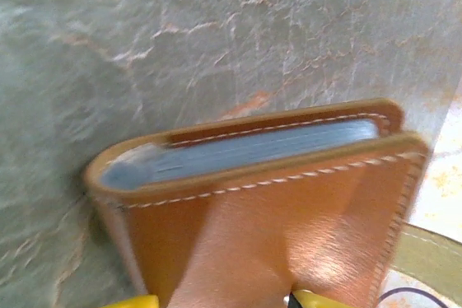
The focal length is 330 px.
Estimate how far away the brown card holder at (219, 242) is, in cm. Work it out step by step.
True span ~ 7.1 cm
Edges: (129, 272), (406, 213)
Span in pixels = sqrt((406 - 129)**2 + (272 - 213)**2) = 283 px
Depth = focal length * true span / span in pixels = 330 * 7.1 / 283 = 8.3 cm
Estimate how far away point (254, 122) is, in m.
0.082
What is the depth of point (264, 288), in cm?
9.2
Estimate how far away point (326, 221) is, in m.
0.078
